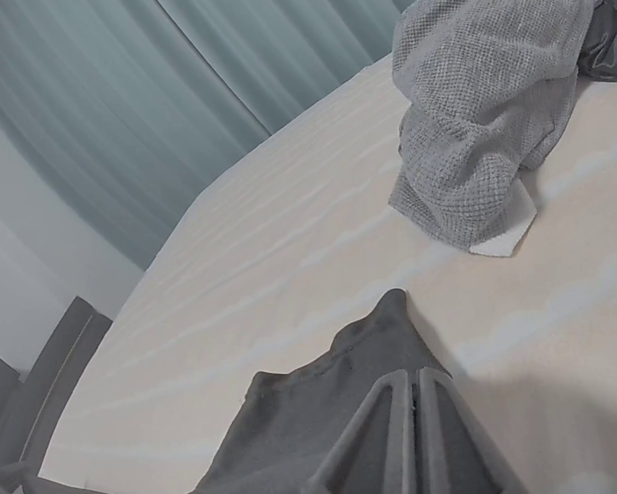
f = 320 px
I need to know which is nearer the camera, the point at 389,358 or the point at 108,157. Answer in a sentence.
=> Comparing the point at 389,358 with the point at 108,157, the nearer to the camera is the point at 389,358.
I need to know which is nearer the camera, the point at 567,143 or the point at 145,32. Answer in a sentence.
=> Comparing the point at 567,143 with the point at 145,32, the nearer to the camera is the point at 567,143.
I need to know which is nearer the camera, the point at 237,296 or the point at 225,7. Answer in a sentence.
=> Comparing the point at 237,296 with the point at 225,7, the nearer to the camera is the point at 237,296.
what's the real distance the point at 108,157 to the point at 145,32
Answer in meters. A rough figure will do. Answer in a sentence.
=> Measured in 3D, the distance from the point at 108,157 to the point at 145,32 is 0.82 m.
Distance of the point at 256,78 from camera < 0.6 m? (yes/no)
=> No.
